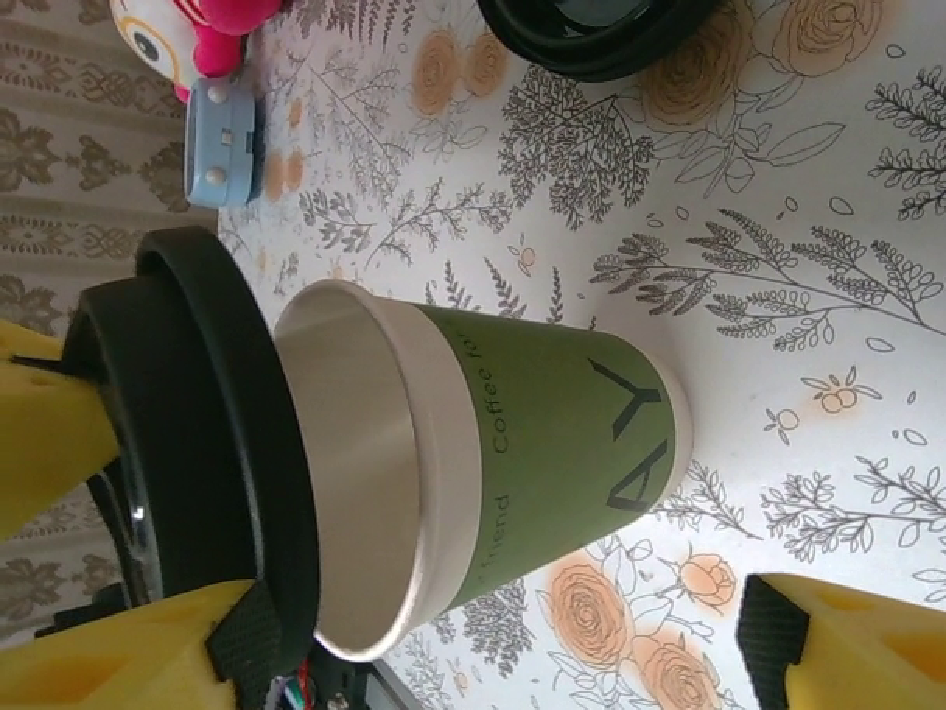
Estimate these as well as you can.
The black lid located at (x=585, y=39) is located 6.2 inches from the end effector's fingertips.
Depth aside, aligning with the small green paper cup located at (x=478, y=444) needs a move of 0.2 inches left and 0.3 inches up.
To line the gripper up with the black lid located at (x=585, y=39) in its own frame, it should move 0.9 inches right and 3.4 inches up.
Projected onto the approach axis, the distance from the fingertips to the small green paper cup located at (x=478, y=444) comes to 1.4 inches.
